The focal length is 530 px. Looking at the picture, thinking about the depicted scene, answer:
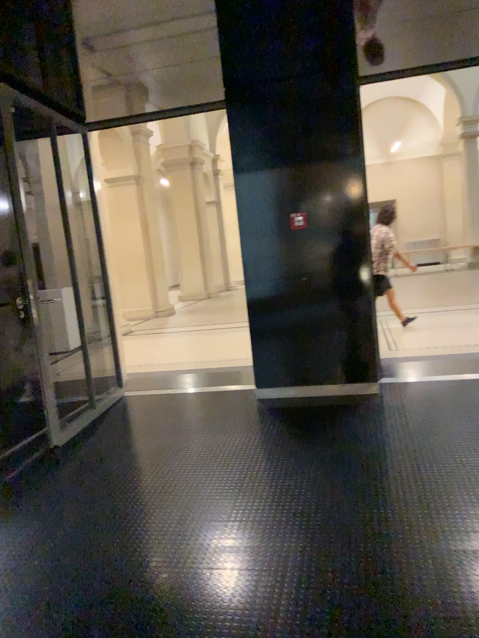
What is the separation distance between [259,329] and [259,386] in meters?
0.51

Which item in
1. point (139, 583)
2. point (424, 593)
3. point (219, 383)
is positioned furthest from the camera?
point (219, 383)

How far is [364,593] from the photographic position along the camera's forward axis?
209 cm

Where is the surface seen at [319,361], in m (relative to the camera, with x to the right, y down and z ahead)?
(0.65, 0.37, 4.40)

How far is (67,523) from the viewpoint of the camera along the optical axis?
115 inches

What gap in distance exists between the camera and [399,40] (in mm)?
3363

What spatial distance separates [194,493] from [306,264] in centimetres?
210

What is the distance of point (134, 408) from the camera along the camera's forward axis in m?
4.51

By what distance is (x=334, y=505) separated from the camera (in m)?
2.73

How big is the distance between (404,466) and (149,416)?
2.10 meters

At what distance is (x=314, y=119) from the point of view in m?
4.14

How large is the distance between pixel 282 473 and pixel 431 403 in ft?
4.75

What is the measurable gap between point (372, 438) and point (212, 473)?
107cm

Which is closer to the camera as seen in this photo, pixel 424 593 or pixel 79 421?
pixel 424 593

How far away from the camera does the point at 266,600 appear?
2.12m

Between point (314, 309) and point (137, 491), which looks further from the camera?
point (314, 309)

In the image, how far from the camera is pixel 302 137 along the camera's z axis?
13.7 ft

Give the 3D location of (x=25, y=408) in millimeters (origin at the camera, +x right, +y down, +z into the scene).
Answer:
(-1588, 676, 3912)

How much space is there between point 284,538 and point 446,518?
2.54ft

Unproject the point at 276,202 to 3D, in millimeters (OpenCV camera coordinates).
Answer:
(293, -929, 4273)

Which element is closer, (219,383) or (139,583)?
(139,583)

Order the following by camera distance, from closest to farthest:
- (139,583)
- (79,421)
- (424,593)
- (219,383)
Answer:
(424,593), (139,583), (79,421), (219,383)

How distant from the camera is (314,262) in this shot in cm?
430
